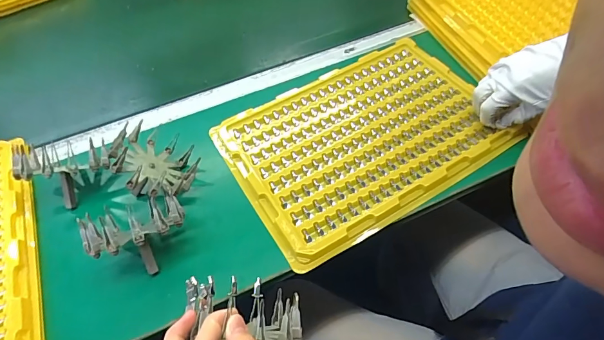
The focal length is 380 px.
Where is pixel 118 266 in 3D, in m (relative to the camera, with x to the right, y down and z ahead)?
(-0.216, 0.113, 0.446)

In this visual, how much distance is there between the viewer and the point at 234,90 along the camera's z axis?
0.626 metres

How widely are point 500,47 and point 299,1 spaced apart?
57.6 cm

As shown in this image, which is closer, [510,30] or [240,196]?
[240,196]

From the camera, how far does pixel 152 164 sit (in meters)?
0.484

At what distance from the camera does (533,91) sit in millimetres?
452

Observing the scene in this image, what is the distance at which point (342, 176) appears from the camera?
49.7cm

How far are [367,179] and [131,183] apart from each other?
0.936ft

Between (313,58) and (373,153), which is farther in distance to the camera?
(313,58)

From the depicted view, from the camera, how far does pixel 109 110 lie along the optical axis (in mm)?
618

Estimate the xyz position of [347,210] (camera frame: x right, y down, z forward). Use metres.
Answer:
(0.056, 0.050, 0.468)

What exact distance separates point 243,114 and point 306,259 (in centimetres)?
24.1

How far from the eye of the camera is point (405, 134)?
0.527m

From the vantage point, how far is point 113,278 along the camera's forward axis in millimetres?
440

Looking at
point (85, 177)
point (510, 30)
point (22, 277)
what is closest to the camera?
point (22, 277)

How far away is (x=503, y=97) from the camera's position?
47.1 centimetres

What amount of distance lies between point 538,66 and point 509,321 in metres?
0.303

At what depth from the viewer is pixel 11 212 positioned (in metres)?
0.474

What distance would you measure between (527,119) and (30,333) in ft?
2.018

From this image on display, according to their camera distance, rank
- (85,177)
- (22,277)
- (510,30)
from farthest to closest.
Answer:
(510,30) > (85,177) > (22,277)

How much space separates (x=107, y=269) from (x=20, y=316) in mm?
90

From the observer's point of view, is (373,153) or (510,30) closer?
(373,153)

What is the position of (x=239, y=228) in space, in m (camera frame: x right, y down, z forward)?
(-0.080, 0.076, 0.491)
